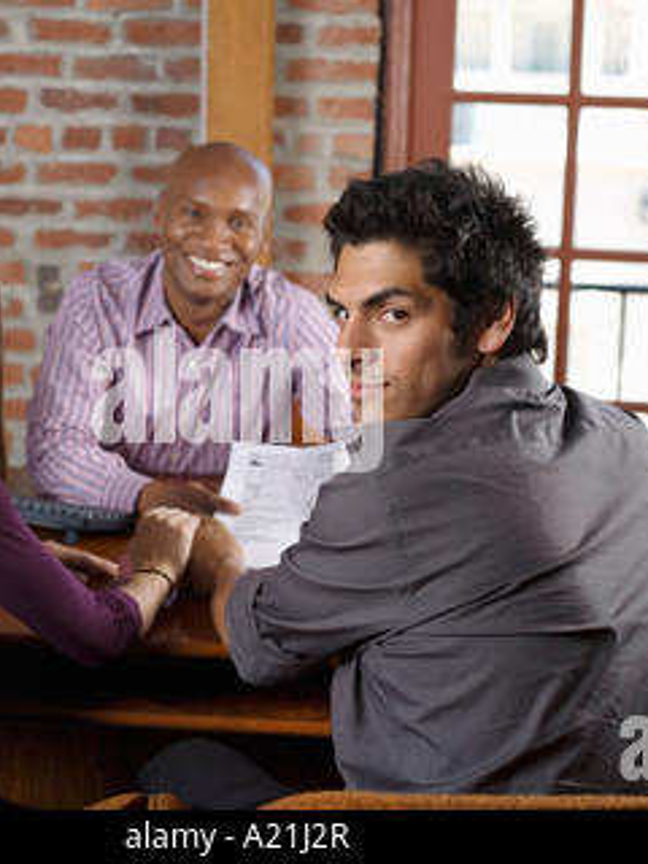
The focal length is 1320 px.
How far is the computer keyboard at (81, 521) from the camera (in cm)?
189.1
